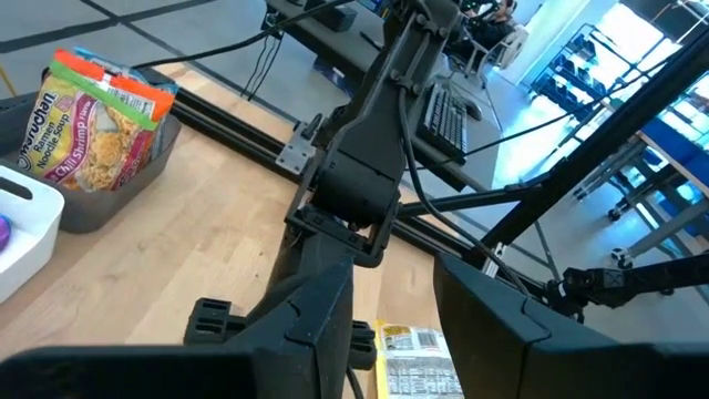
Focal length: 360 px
Question: depth of pixel (x=536, y=71)
Tell me briefly.
Answer: Maybe 488.6 cm.

Question: What's the length of the vector from pixel (x=325, y=275) to pixel (x=423, y=247)? Tell me briefly.
Answer: About 65.7 cm, straight-line.

Question: What's the camera depth reading for pixel (x=325, y=275)? Answer in a sentence.
Answer: The camera is 8.9 cm from pixel (x=325, y=275).

Question: What's the depth of pixel (x=552, y=247) in this frame? Answer in a sentence.
Answer: The depth is 300.0 cm.

Question: Find the depth of pixel (x=440, y=106). Tell me briefly.
Answer: 109.9 cm, roughly.

Question: Please tell me whether pixel (x=449, y=327) or pixel (x=681, y=118) is farther from the camera. Tell me briefly.
Answer: Pixel (x=681, y=118), I'd say.

